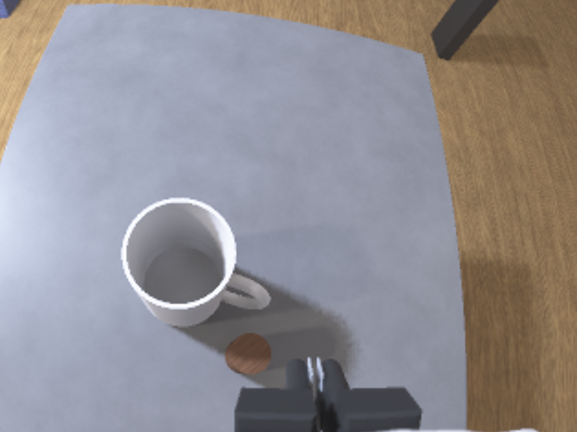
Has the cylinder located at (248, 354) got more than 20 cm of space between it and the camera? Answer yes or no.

Yes.

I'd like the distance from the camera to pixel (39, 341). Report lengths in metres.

0.309 m.

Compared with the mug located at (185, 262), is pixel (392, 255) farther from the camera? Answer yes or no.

Yes.

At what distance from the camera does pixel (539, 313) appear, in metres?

1.330 m.

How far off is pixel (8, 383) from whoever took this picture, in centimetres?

28.6 cm.

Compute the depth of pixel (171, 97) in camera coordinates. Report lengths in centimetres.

43.9 cm.

